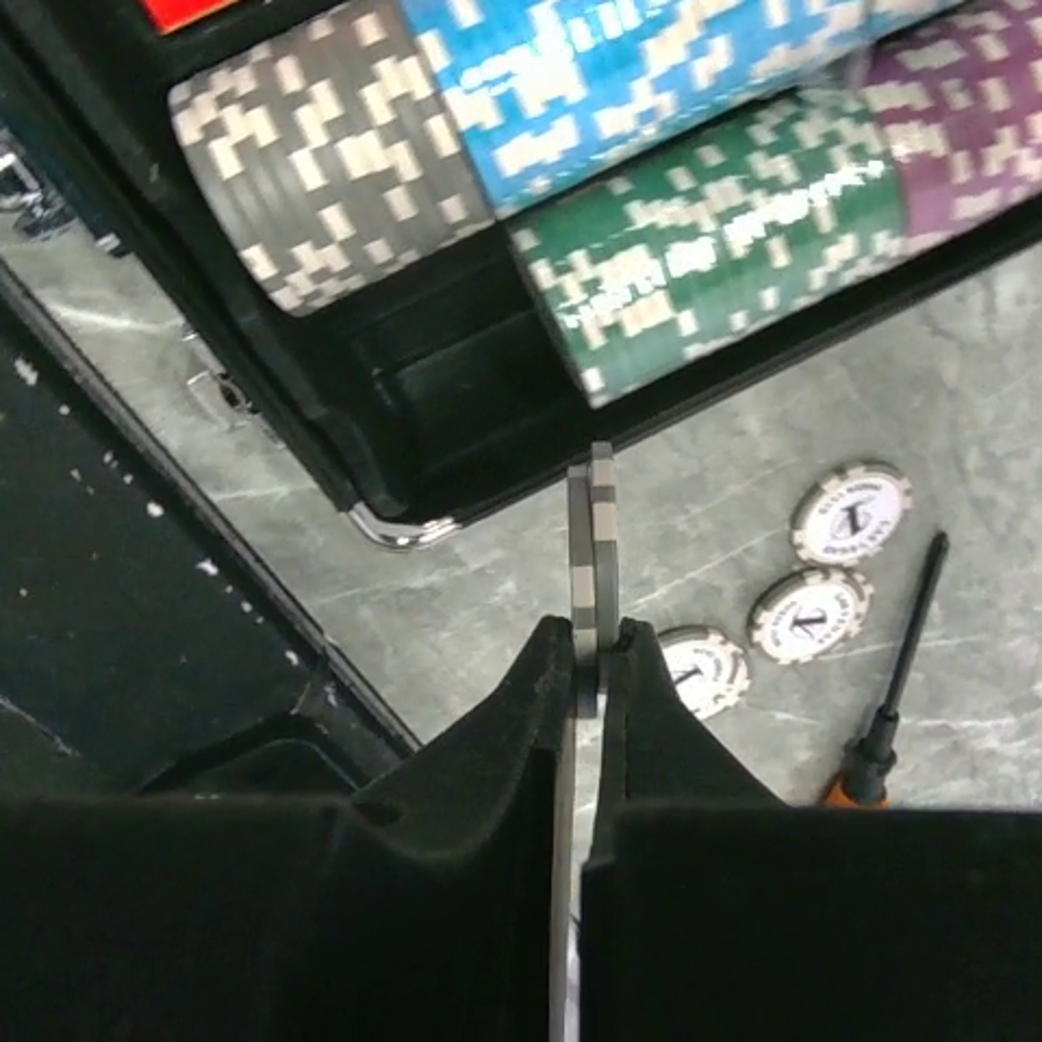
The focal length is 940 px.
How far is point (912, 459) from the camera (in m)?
0.28
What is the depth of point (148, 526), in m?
0.22
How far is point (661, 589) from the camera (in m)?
0.29
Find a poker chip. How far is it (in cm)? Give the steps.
Location: (849, 515)
Endpoints: (804, 561), (895, 471)
Apparent span = √((895 - 804)² + (561 - 471)²) = 128 px
Physical span ≈ 3.9 cm
Distance = focal length × physical span / apparent span = 940 × 3.9 / 128 = 28.6 cm
